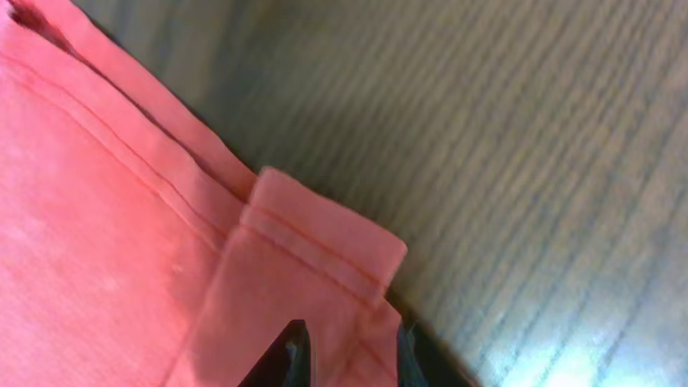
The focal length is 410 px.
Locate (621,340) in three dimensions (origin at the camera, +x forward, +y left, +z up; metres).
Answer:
(0.115, -0.081, -0.043)

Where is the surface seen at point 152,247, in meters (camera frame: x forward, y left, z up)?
(0.142, 0.067, -0.019)

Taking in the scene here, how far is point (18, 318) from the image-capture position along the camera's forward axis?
14.9 cm

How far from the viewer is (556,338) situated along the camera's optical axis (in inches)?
4.66

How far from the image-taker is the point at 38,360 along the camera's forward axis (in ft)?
0.482

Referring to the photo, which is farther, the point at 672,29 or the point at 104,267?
the point at 104,267

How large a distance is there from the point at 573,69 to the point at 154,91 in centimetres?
14.0

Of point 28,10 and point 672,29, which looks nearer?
point 672,29

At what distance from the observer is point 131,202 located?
0.474 ft

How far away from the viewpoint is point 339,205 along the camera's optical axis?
132 millimetres

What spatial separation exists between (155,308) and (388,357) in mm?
82

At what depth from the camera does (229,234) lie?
0.137 m

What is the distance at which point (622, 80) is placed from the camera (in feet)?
0.394

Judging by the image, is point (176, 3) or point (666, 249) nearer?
point (666, 249)

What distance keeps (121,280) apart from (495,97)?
0.462 ft

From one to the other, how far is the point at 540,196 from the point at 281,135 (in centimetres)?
8.5

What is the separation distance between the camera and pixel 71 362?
14.5 cm

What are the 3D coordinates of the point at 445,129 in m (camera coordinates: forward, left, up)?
(0.128, -0.032, 0.020)

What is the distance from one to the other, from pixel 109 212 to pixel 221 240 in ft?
0.146

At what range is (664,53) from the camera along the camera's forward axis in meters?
0.119

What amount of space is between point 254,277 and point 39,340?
0.284 feet
